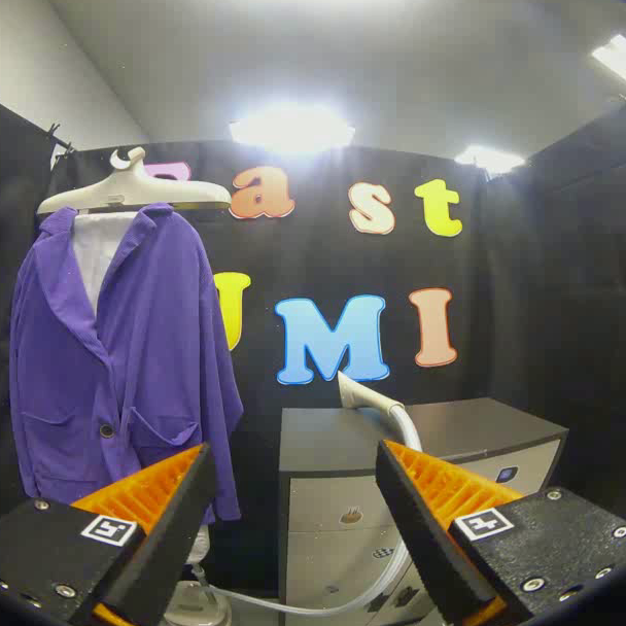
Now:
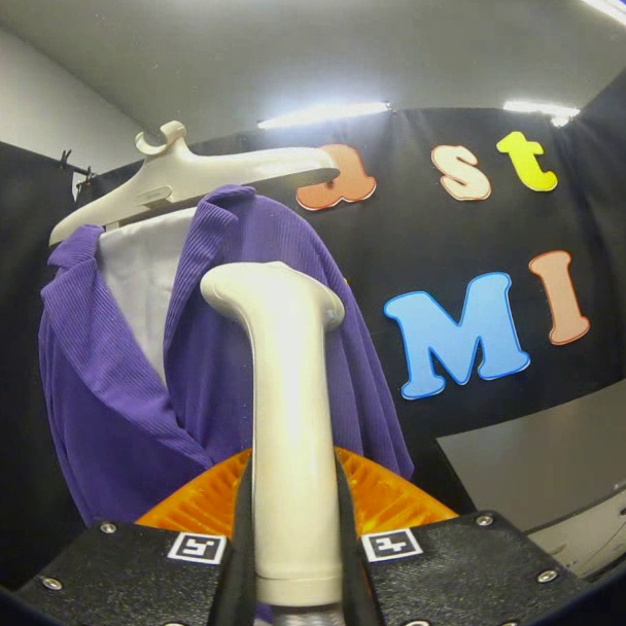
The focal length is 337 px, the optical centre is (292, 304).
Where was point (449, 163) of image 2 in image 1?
[363, 199]
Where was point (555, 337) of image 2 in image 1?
[420, 359]
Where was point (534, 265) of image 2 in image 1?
[414, 296]
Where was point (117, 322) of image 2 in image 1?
[75, 272]
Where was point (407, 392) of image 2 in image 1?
[281, 377]
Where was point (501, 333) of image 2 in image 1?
[368, 345]
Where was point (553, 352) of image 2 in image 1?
[415, 371]
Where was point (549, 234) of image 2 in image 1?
[437, 273]
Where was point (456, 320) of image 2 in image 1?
[331, 327]
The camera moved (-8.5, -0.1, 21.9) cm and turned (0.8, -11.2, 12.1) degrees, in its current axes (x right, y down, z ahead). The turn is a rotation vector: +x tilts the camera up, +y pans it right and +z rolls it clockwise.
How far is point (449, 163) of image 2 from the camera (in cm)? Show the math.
Same point in image 1: (363, 199)
Lens distortion: too large to triangulate
Estimated depth ~ 86.0 cm
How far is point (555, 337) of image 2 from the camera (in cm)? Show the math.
Same point in image 1: (420, 359)
Lens distortion: too large to triangulate
Estimated depth ~ 72.1 cm
